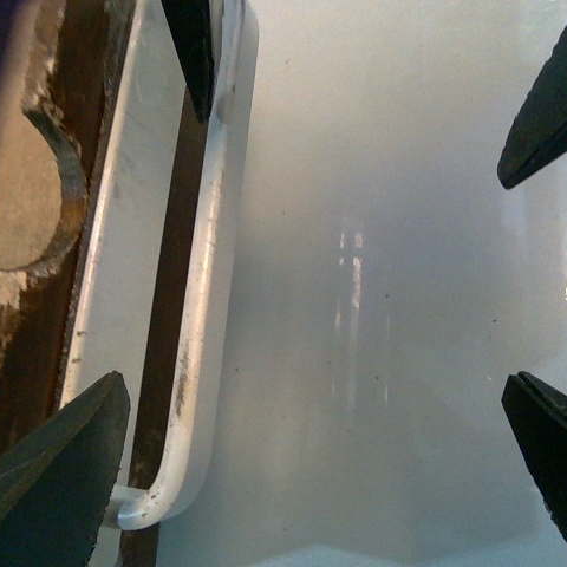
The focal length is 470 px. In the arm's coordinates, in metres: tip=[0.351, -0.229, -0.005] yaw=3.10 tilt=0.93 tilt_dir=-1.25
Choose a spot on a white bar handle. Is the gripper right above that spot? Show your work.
White bar handle: pixel (197, 297)
Going straight down, the gripper lands at: (420, 425)
Error right in the picture ≈ -0.026 m
Error up in the picture ≈ 0.021 m
Picture right, in the arm's axes = (cos(yaw), sin(yaw)) = (cos(3.10), sin(3.10)) = (-0.999, 0.042)
Picture up, in the arm's axes = (-sin(yaw), cos(yaw)) = (-0.042, -0.999)
Move = error right × picture right + error up × picture up = -0.026 × (-0.999, 0.042) + 0.021 × (-0.042, -0.999) = (0.025, -0.022) m
New position = tip + move = (0.351, -0.229) + (0.025, -0.022) = (0.376, -0.251) m
Length of the move = √(0.025² + (-0.022)²) = 0.033 m
Lined up (within 0.02 m)? 0.033 ≥ 0.02, so no
